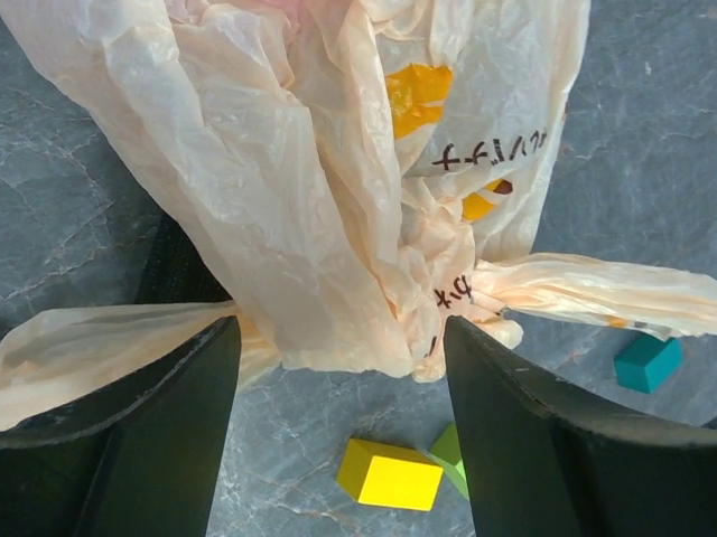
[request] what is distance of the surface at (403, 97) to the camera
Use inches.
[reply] 5.5 in, roughly.
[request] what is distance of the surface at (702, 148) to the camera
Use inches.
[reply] 17.2 in, roughly.
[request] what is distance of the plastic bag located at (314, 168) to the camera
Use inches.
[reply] 4.9 in, roughly.
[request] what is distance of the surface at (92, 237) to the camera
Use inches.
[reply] 7.6 in, roughly.
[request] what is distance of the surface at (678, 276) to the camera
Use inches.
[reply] 8.5 in, roughly.
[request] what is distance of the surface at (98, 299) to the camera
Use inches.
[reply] 7.7 in, roughly.
